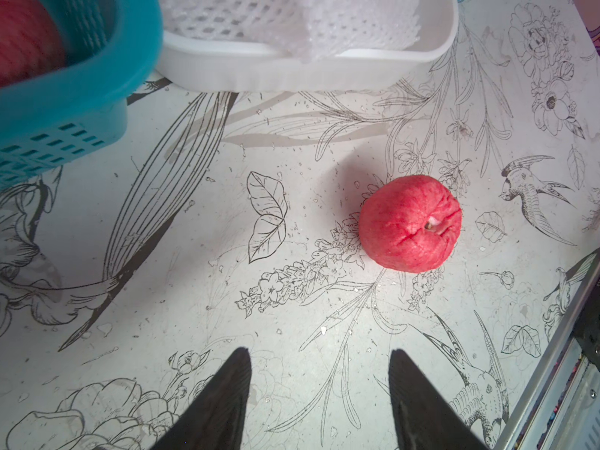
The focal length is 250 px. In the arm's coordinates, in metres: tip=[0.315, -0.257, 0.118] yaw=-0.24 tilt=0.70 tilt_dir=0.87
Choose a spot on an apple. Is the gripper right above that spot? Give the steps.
Apple: pixel (410, 222)
Going straight down, the gripper lands at: (274, 310)
Error right in the image ≈ 0.076 m
Error up in the image ≈ 0.059 m
Image right, in the arm's axes = (cos(yaw), sin(yaw)) = (cos(-0.24), sin(-0.24)) = (0.971, -0.238)
Image up, in the arm's axes = (-sin(yaw), cos(yaw)) = (0.238, 0.971)
Move = error right * image right + error up * image up = 0.076 * (0.971, -0.238) + 0.059 * (0.238, 0.971) = (0.088, 0.039) m
Target = tip + move = (0.315, -0.257) + (0.088, 0.039) = (0.403, -0.218) m
Length of the move = sqrt(0.088^2 + 0.039^2) = 0.096 m
Lined up (within 0.02 m)? 0.096 >= 0.02, so no
